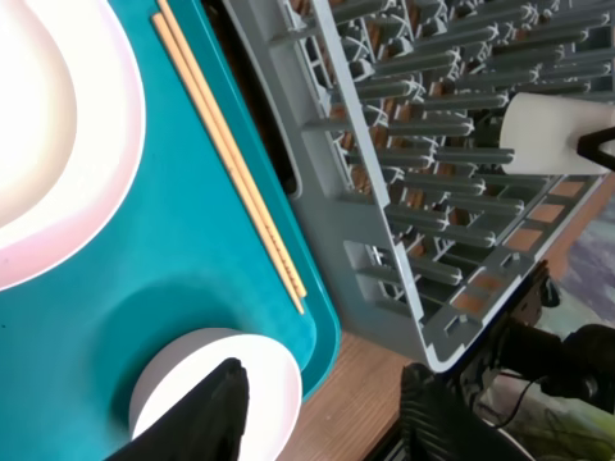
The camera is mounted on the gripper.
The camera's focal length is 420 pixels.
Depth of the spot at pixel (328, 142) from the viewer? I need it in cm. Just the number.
26.5
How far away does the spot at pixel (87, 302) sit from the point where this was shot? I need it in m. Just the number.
0.256
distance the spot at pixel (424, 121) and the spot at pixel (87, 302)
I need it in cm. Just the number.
27.8
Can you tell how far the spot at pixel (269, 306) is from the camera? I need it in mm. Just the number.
336
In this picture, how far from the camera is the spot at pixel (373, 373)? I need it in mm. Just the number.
435
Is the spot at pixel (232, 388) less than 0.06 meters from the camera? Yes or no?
no
